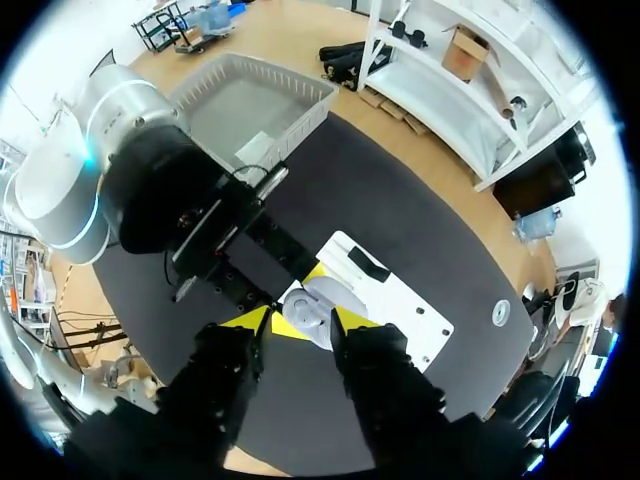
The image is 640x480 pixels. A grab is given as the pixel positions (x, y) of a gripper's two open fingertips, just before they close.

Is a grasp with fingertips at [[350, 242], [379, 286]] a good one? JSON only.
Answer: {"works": true}

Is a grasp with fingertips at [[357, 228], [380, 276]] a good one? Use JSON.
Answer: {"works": false, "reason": "finger_hits_object"}

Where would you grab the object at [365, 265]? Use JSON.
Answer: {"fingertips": [[356, 275], [373, 254]]}

